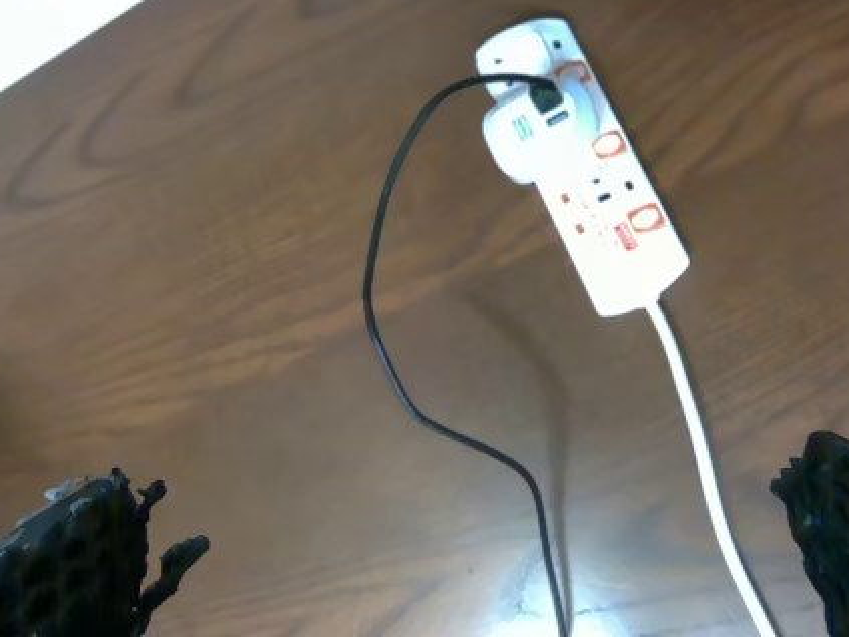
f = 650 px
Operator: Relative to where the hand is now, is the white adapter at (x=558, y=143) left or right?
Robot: right
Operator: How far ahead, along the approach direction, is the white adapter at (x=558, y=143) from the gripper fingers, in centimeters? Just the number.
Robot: 32.6
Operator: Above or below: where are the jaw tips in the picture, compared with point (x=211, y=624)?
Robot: above
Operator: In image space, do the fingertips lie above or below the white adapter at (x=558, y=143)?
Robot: below
